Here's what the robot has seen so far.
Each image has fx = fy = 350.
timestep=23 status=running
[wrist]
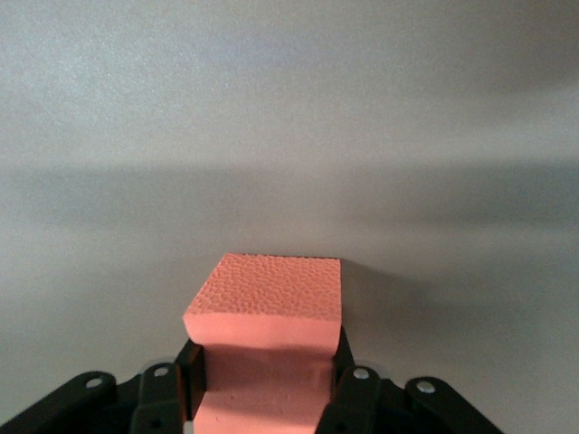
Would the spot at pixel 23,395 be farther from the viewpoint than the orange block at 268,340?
Yes
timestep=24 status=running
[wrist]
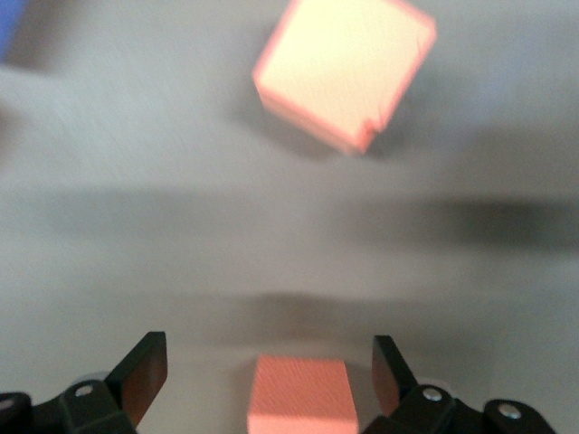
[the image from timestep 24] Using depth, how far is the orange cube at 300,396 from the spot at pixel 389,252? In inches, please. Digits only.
4.1
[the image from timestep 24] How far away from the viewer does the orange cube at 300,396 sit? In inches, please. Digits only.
8.3
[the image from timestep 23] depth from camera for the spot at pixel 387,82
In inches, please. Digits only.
6.1
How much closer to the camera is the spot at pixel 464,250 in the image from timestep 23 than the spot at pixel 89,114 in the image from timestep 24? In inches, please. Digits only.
1.7
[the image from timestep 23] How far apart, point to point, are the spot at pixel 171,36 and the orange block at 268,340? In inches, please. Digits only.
5.4
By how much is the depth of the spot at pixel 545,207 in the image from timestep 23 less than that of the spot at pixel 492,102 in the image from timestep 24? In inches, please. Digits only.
1.8
